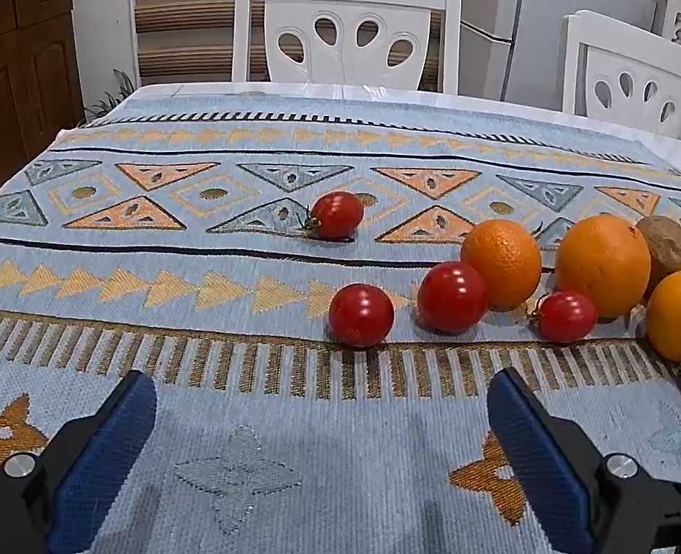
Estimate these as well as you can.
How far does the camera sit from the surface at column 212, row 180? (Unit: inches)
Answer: Approx. 11.9 inches.
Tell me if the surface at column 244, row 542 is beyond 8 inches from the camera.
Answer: No.
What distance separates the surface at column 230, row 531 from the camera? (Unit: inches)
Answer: Approx. 5.1 inches.
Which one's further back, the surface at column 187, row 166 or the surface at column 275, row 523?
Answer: The surface at column 187, row 166.
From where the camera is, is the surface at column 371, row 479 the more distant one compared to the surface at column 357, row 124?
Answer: No.
